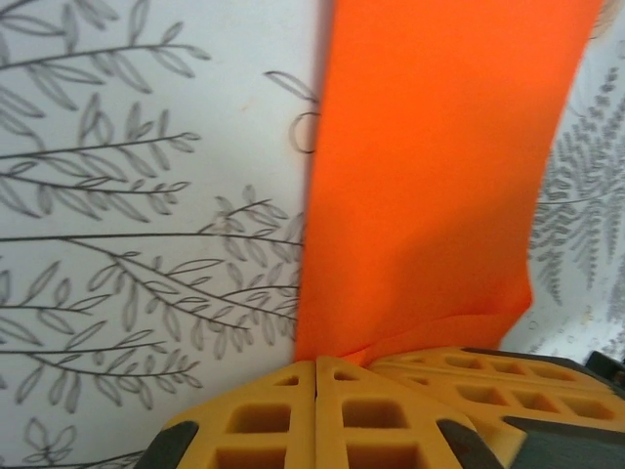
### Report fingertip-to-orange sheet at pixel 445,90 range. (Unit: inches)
3.0

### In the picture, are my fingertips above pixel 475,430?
yes

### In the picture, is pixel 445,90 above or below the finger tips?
above

